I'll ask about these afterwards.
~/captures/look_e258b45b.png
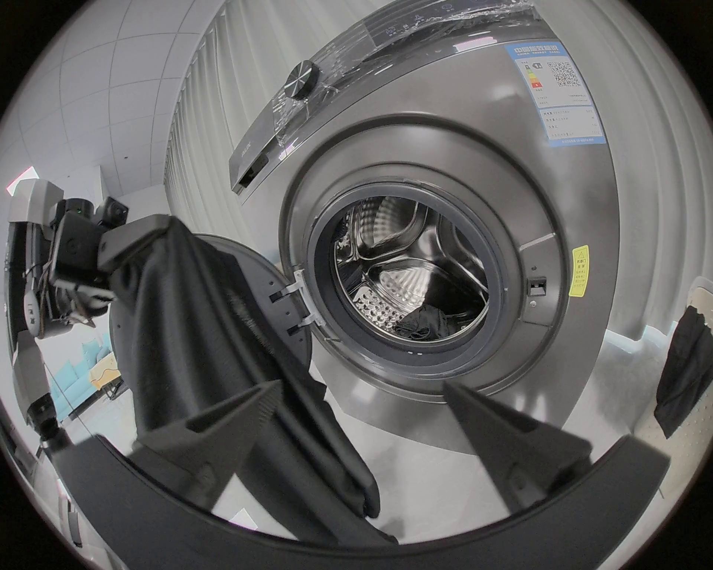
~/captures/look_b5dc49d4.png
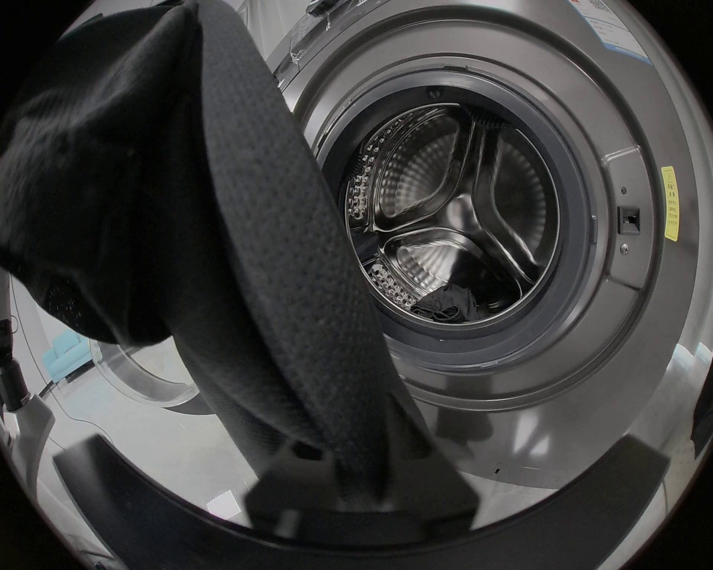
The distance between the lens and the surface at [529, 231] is 30.8 centimetres.
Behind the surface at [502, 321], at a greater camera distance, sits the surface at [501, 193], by 11.3 centimetres.
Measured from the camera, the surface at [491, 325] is 21.4 centimetres away.
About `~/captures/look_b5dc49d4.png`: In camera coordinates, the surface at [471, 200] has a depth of 35.2 centimetres.
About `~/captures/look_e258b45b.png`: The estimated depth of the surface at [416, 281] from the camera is 57.9 centimetres.
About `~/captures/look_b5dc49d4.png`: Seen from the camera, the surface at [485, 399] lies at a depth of 18.6 centimetres.
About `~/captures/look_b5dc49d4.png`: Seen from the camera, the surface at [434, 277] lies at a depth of 50.3 centimetres.
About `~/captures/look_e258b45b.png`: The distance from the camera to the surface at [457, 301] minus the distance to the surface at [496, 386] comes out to 30.6 centimetres.
